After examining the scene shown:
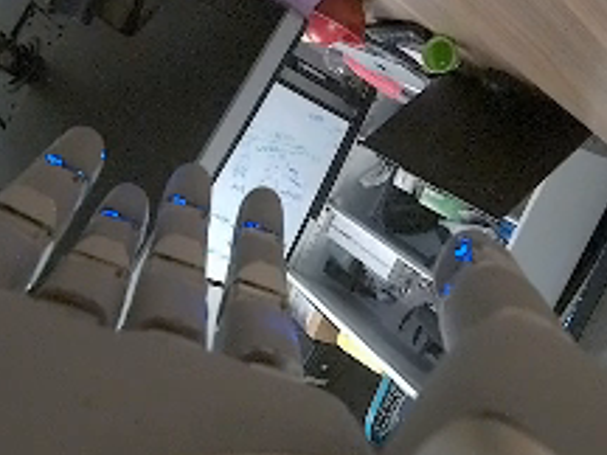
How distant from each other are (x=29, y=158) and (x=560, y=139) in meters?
0.683

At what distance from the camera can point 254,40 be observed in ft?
1.685

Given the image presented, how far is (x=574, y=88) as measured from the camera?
0.627 meters

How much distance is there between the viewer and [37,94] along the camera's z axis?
65.5 centimetres

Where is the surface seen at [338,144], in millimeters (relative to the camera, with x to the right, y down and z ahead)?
(141, -322, 2536)

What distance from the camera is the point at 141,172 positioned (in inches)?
21.14

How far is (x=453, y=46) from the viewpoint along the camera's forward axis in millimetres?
880

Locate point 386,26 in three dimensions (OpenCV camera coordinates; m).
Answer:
(0.130, -0.296, 0.966)

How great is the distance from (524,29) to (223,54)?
0.846ft

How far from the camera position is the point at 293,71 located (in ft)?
7.473

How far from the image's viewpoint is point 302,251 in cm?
271.6

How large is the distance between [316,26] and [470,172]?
0.300 meters

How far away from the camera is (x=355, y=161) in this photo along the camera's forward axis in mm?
2699

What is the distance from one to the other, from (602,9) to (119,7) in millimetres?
450

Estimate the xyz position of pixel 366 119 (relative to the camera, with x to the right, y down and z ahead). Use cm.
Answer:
(27.0, -44.0, 266.8)

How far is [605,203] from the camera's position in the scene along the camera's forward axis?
2060mm
